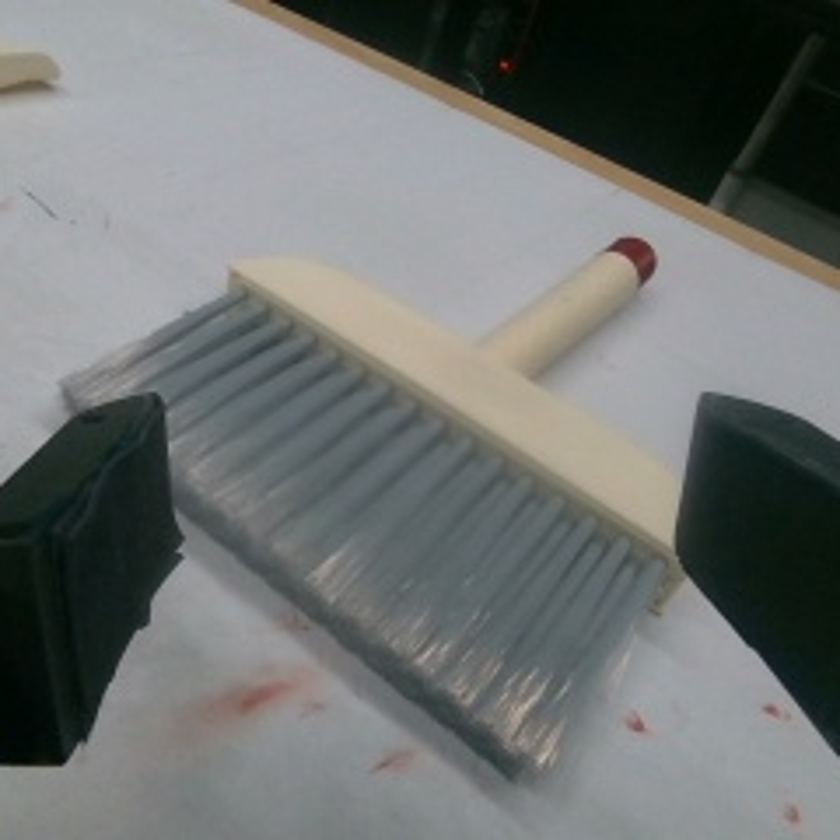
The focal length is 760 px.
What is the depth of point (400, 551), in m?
0.182
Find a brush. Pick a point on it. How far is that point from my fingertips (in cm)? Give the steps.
Where the fingertips would meet: pixel (426, 464), depth ≈ 11.2 cm
Brush: pixel (449, 439), depth ≈ 21.2 cm
Forward = object depth − fingertip depth = 21.2 − 11.2 = 10.0 cm
Right of the fingertips ≈ 1.4 cm
Down from the fingertips ≈ -0.1 cm
Distance = √(forward² + right² + down²) = √(10.0² + 1.4² + (-0.1)²) = 10.1 cm
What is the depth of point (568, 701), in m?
0.164
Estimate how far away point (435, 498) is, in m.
0.196
